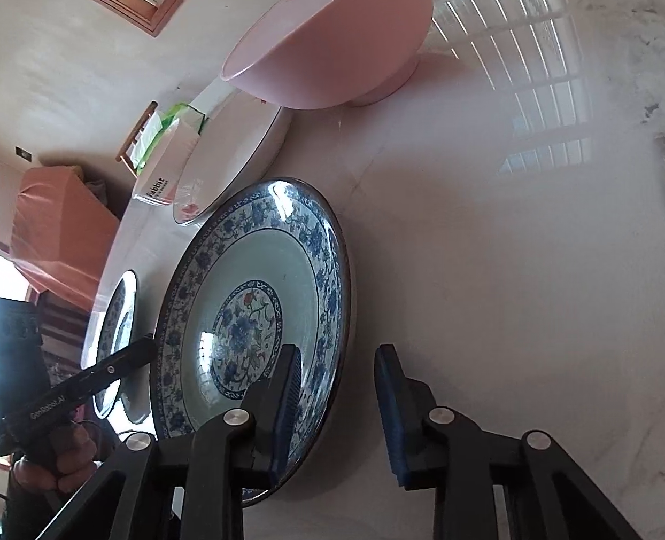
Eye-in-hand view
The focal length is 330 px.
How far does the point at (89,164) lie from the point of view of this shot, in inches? 74.1 in
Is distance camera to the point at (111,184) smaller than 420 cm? Yes
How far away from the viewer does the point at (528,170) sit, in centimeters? 11.5 cm
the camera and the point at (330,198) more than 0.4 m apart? No
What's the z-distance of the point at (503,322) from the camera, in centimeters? 10.3 cm
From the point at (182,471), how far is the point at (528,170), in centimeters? 15.8 cm
